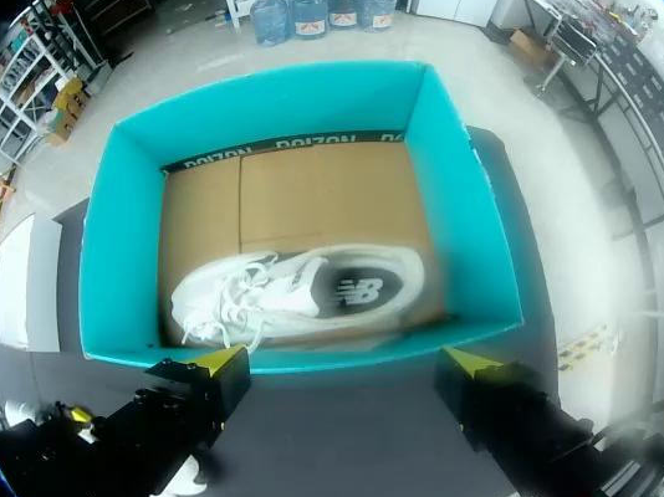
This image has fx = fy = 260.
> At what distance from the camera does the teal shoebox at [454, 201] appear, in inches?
I'd say 9.9 inches.
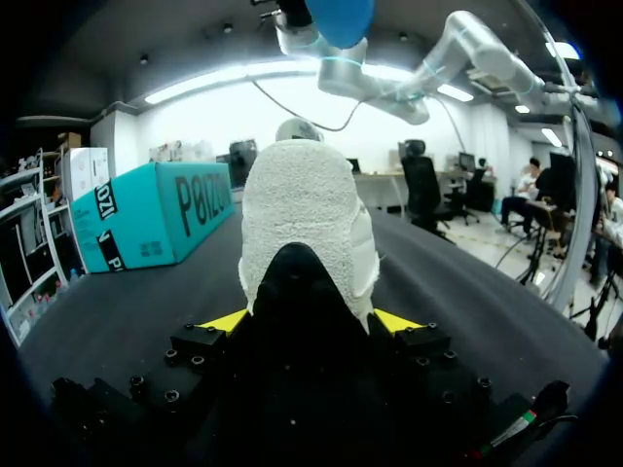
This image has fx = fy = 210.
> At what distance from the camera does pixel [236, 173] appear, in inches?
I'd say 97.8 inches.
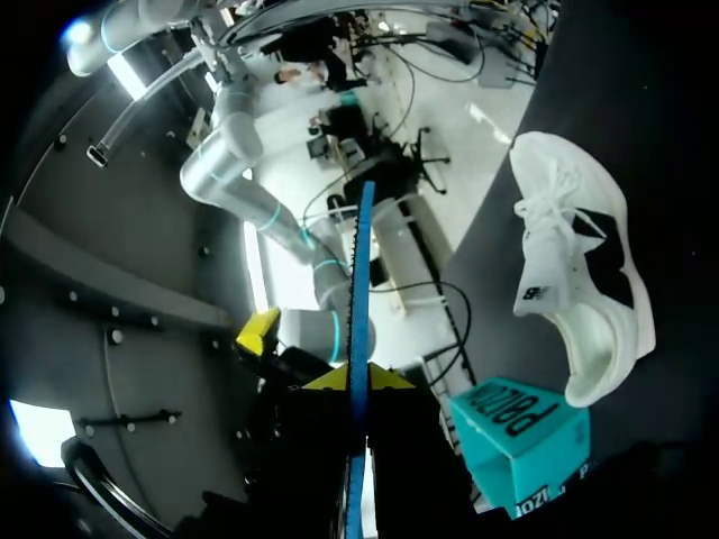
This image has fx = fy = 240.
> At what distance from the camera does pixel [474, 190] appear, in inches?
I'd say 63.1 inches.
